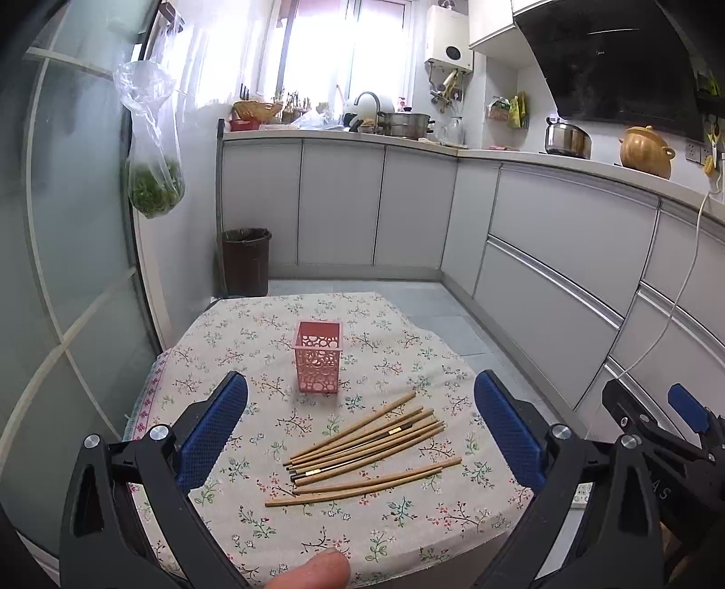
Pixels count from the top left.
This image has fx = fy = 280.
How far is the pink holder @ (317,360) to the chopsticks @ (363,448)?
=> 0.154 m
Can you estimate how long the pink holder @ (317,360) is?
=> 0.127 m
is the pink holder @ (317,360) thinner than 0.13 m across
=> yes
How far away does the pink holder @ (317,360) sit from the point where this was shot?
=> 0.428 m
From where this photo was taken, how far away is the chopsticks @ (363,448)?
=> 0.359 m
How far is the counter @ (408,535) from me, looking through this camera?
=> 0.240 m
